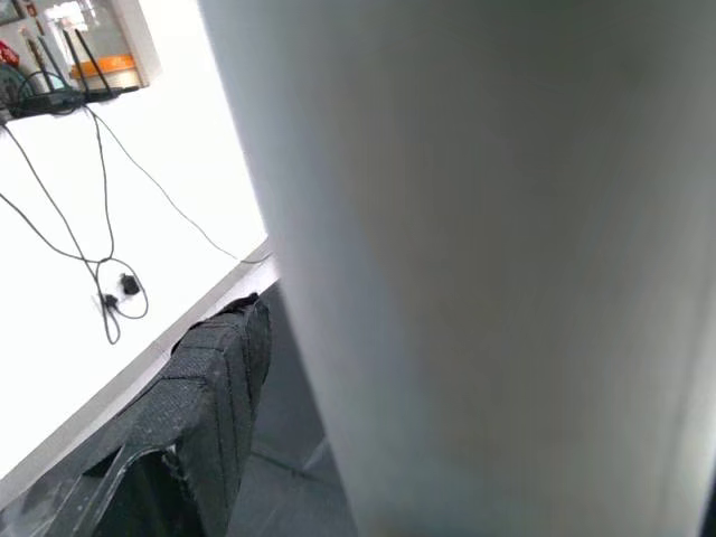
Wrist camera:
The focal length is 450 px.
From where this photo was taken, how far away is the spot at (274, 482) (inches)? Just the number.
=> 10.0
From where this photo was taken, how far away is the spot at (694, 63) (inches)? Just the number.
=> 1.7
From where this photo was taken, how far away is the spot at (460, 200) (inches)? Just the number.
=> 1.9
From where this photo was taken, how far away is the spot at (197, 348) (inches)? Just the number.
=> 3.0
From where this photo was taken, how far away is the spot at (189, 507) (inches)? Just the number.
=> 2.4
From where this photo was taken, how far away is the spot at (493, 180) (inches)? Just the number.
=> 1.9
